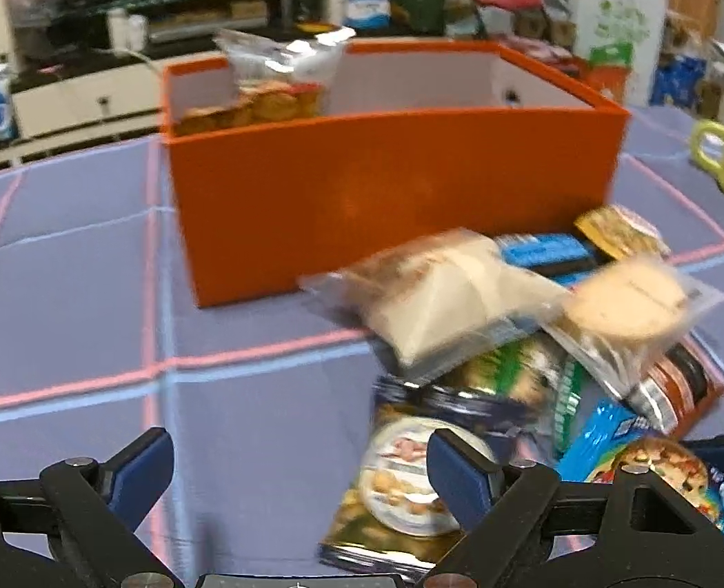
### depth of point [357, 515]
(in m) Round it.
Approximately 0.18 m.

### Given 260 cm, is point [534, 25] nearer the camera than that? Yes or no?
Yes.

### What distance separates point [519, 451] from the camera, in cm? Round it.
Approximately 22 cm.

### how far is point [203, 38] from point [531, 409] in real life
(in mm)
Approximately 1516 mm.

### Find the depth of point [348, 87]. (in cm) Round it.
Approximately 40 cm.

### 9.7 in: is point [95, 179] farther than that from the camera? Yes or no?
Yes.

